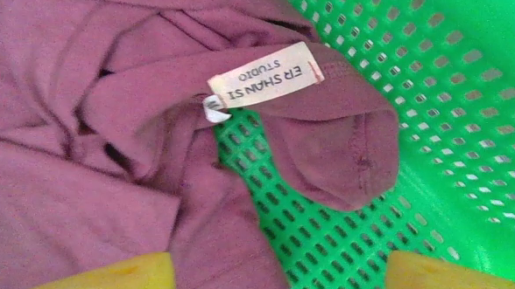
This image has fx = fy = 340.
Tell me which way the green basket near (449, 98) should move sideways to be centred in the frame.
Left.
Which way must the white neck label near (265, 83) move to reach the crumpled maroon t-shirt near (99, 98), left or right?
Left.
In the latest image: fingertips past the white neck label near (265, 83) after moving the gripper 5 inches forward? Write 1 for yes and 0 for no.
1
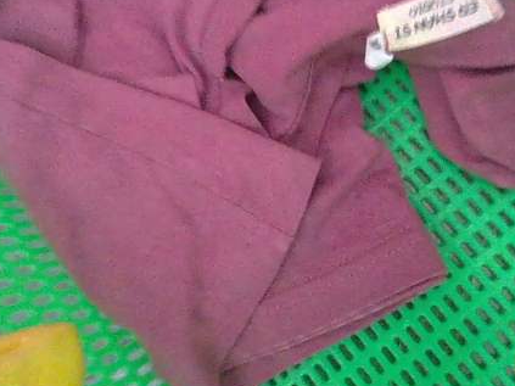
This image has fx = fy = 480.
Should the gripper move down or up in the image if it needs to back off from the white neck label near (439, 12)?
Down.
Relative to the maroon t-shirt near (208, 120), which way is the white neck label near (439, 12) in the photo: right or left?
Right.
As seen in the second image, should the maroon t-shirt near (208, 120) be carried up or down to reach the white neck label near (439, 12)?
Up.
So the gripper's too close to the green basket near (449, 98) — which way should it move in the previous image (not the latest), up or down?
Down.
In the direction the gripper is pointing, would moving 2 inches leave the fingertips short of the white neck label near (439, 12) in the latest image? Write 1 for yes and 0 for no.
1
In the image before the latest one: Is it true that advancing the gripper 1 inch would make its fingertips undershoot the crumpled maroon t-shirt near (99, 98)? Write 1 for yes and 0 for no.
1
